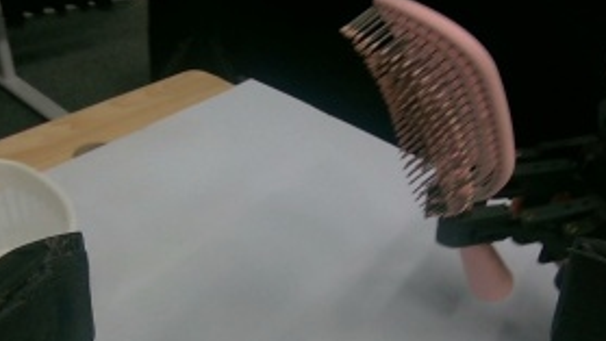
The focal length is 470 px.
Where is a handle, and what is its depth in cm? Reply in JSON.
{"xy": [489, 281], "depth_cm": 31.3}
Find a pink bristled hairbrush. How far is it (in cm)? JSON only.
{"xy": [428, 64], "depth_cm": 20.8}
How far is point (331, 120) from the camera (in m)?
0.599
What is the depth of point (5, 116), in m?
1.580
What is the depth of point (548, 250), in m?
0.275
